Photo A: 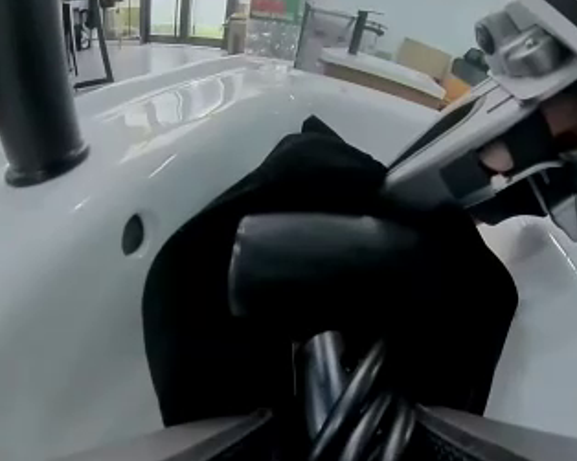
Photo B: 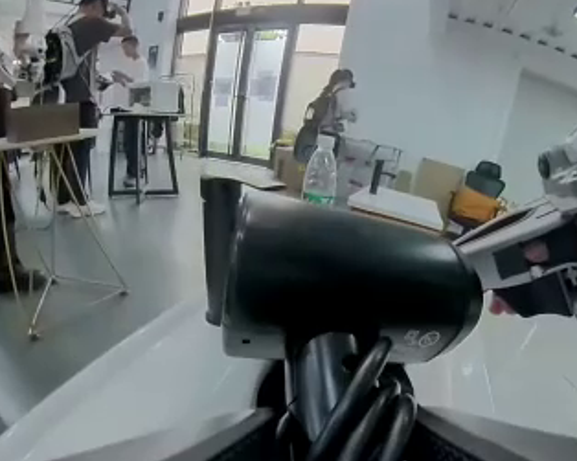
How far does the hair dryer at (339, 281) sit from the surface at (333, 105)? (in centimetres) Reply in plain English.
It's about 311 cm.
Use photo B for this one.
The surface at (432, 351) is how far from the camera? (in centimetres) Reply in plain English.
Estimated at 11 cm.
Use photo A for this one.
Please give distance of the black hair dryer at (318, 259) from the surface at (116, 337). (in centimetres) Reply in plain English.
I get 10 cm.
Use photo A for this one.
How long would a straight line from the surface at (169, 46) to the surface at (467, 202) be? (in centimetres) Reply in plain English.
Approximately 459 cm.
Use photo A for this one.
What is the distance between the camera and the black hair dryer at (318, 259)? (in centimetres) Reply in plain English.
11 cm from the camera.
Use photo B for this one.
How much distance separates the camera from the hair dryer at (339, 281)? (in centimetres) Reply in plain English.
Its depth is about 11 cm.
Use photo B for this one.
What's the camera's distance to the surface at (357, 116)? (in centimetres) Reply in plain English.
It's about 340 cm away.
